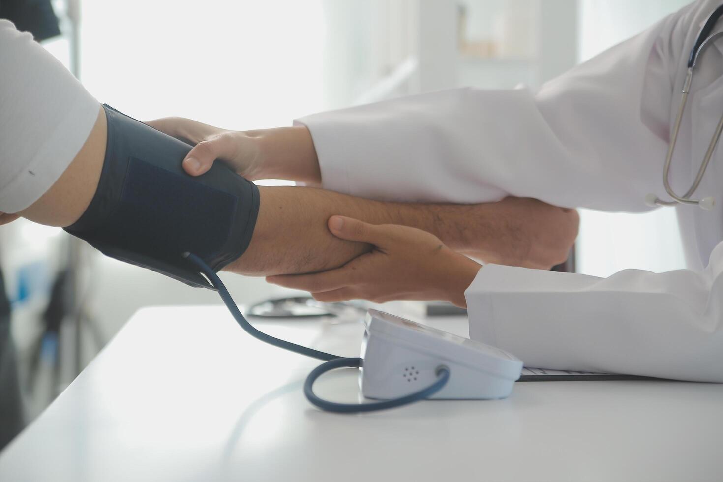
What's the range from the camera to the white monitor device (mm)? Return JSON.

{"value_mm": 623}

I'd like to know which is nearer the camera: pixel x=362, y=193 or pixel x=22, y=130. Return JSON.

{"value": "pixel x=22, y=130"}

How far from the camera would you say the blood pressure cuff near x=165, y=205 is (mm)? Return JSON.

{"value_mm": 703}

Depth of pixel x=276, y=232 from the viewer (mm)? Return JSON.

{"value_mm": 786}

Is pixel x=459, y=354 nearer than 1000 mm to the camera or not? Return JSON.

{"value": true}

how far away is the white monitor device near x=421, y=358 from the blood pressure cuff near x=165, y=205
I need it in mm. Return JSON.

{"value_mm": 261}

